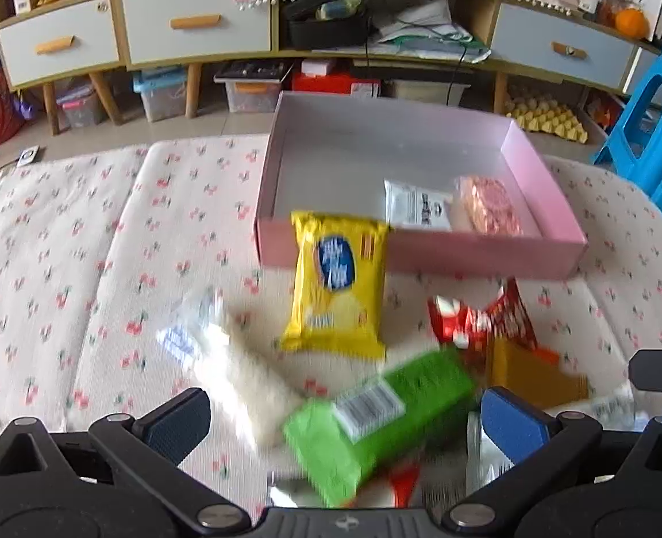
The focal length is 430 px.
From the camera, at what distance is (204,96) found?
110.8 centimetres

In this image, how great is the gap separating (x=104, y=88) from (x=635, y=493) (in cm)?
126.1

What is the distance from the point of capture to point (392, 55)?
0.949 metres

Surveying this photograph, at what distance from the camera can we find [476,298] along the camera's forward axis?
30.4cm

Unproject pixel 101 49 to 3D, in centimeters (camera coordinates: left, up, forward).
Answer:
(58.1, 56.2, 86.6)

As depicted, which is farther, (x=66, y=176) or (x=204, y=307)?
(x=66, y=176)

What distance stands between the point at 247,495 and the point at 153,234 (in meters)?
0.217

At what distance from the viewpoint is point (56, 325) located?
0.264 metres

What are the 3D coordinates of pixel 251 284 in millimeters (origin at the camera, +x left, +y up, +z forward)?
(56, -11, 296)

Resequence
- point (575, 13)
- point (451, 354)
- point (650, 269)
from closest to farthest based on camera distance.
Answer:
point (451, 354)
point (650, 269)
point (575, 13)

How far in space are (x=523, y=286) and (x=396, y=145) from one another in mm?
200

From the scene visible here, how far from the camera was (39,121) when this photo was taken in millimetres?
1072

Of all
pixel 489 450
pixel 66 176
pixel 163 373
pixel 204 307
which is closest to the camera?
pixel 489 450

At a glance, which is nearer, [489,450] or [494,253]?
[489,450]

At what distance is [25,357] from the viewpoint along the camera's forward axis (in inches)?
9.61

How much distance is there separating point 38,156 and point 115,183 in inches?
35.87

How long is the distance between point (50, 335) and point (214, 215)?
0.163 metres

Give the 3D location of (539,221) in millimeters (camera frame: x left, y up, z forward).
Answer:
(-192, 46, 363)

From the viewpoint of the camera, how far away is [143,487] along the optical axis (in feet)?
0.213

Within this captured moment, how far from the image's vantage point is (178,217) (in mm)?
340

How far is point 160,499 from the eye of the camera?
62 millimetres

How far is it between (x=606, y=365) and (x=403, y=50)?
90.5 centimetres

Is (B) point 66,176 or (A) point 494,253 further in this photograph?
(B) point 66,176
